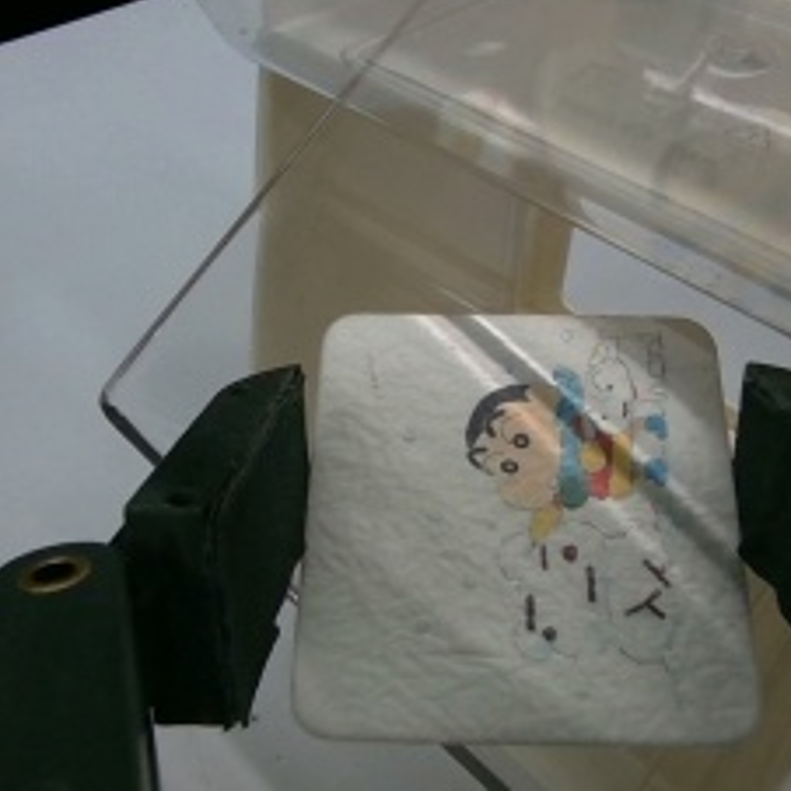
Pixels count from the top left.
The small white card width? 1.9 inches
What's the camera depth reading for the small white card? 3.3 inches
